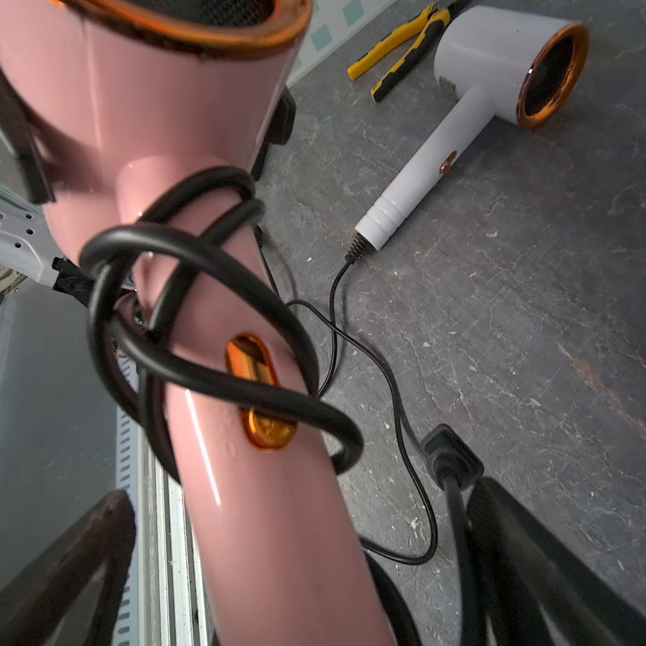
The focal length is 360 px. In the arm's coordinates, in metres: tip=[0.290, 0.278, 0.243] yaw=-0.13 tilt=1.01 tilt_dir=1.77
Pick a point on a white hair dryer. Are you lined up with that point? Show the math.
White hair dryer: at (508, 57)
Where the gripper would land if lowered vertically: (296, 519)
Offset right in the image ≈ 0.125 m
Offset up in the image ≈ 0.322 m
Image right, in the arm's axes = (cos(yaw), sin(yaw)) = (cos(-0.13), sin(-0.13)) = (0.992, -0.130)
Image up, in the arm's axes = (-sin(yaw), cos(yaw)) = (0.130, 0.992)
Move = offset right · image right + offset up · image up = 0.125 · (0.992, -0.130) + 0.322 · (0.130, 0.992) = (0.166, 0.303) m
Goal = tip + move = (0.290, 0.278) + (0.166, 0.303) = (0.456, 0.581) m
Distance to move = √(0.166² + 0.303²) = 0.345 m
Lined up (within 0.02 m)? 0.345 ≥ 0.02, so no
